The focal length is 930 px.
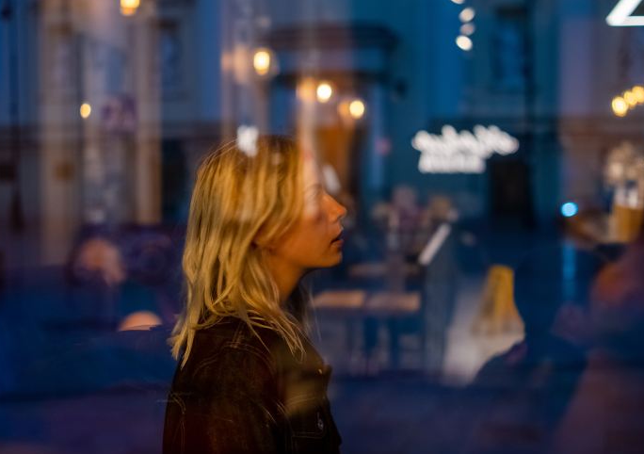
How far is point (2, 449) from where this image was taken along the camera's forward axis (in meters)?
4.41

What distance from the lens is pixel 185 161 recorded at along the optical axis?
1264cm

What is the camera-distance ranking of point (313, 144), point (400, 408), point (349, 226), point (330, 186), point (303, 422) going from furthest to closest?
point (313, 144) → point (349, 226) → point (330, 186) → point (400, 408) → point (303, 422)

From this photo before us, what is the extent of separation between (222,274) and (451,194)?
29.4ft

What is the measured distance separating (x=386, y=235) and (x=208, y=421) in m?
7.80

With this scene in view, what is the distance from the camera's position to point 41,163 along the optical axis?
1561 cm

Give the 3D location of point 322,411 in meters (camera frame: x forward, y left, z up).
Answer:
(1.41, 0.00, -0.28)

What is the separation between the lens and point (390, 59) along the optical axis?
11.8 m

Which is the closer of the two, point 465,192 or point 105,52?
point 465,192

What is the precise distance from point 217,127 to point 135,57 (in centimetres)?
290

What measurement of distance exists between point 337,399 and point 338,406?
6.3 inches

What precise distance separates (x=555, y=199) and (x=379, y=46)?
3.03 m

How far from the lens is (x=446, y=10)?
1081cm

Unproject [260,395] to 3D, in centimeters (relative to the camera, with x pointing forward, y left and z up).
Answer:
(126, 8, -23)

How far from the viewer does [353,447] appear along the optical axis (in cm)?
450

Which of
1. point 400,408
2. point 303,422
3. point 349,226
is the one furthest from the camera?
point 349,226

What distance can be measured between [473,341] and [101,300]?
228 inches

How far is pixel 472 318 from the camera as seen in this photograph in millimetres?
6367

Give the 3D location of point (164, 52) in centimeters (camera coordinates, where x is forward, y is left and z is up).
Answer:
(1256, 215, 238)

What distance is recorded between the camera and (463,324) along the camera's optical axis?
6793 mm

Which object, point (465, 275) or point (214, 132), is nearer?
point (465, 275)

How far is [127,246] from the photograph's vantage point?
11.2 metres

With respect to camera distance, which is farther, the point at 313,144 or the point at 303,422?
the point at 313,144
